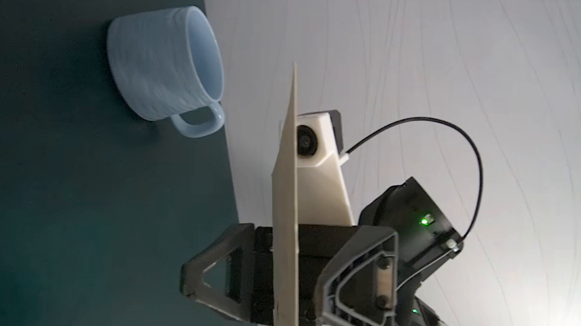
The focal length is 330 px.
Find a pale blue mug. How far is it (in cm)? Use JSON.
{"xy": [165, 67], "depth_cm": 31.7}
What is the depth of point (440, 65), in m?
0.60
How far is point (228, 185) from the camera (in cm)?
59.8
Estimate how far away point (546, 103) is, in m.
0.58
